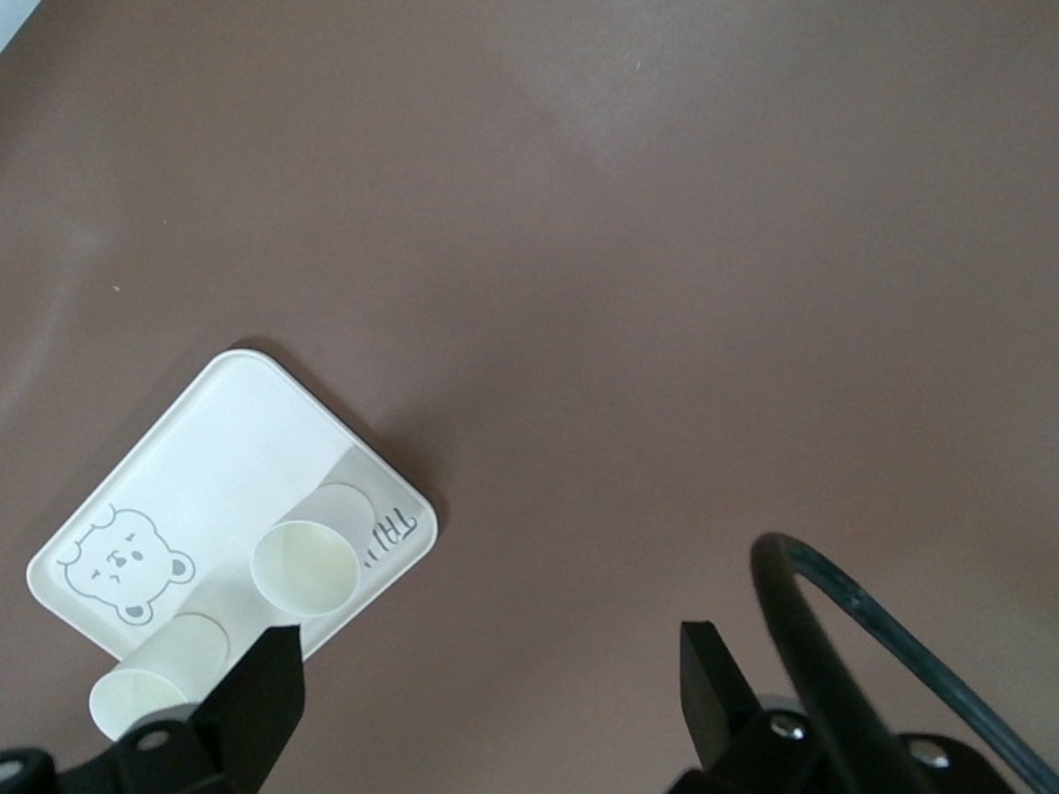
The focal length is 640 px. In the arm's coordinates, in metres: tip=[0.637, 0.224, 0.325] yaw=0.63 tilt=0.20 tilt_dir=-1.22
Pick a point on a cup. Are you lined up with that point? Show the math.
Cup: pixel (177, 662)
Going straight down, the gripper lands at: (537, 347)
Error right in the picture ≈ -0.273 m
Error up in the picture ≈ -0.227 m
Picture right, in the arm's axes = (cos(yaw), sin(yaw)) = (cos(0.63), sin(0.63)) = (0.808, 0.589)
Picture up, in the arm's axes = (-sin(yaw), cos(yaw)) = (-0.589, 0.808)
Move = error right · picture right + error up · picture up = -0.273 · (0.808, 0.589) + (-0.227) · (-0.589, 0.808) = (-0.087, -0.344) m
Target = tip + move = (0.637, 0.224) + (-0.087, -0.344) = (0.550, -0.120) m
Length of the move = √((-0.087)² + (-0.344)²) = 0.355 m
Lined up (within 0.02 m)? 0.355 ≥ 0.02, so no
